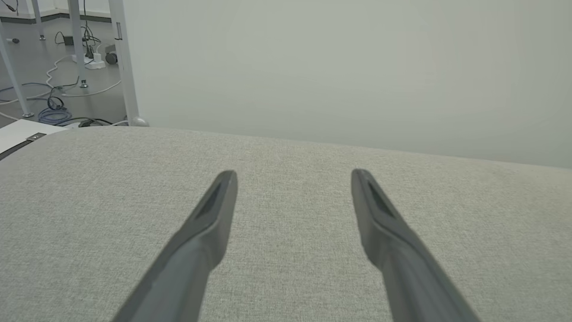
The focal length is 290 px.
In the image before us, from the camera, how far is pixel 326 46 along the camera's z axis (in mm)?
589

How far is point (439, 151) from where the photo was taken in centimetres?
71.7

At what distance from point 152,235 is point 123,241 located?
0.93 inches

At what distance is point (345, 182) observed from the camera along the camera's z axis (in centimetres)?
35.9

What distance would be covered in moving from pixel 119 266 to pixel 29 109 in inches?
51.22

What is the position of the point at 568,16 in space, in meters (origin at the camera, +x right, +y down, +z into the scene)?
(0.554, -0.283, 0.541)

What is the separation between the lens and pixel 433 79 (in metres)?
0.621

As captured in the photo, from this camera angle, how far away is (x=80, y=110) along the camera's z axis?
4.019 ft

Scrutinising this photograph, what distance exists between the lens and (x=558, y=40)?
56.6 centimetres

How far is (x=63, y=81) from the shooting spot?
1.458m

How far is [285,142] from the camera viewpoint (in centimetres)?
45.0

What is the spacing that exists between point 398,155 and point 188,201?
1.069 ft

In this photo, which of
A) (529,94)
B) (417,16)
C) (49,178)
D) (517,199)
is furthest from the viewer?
(529,94)

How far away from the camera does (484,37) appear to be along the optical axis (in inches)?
22.39

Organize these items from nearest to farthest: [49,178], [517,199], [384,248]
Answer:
[384,248], [49,178], [517,199]

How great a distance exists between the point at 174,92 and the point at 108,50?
1.626 meters

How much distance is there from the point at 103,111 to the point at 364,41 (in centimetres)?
115.7

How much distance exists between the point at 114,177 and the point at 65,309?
15.7 centimetres

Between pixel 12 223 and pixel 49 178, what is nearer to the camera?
pixel 12 223

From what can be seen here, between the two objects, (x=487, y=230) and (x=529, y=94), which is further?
(x=529, y=94)

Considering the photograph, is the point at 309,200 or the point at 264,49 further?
the point at 264,49

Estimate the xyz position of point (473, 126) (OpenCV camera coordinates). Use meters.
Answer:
(0.440, -0.082, 0.677)

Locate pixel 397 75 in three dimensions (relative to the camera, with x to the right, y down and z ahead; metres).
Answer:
(0.238, -0.183, 0.618)
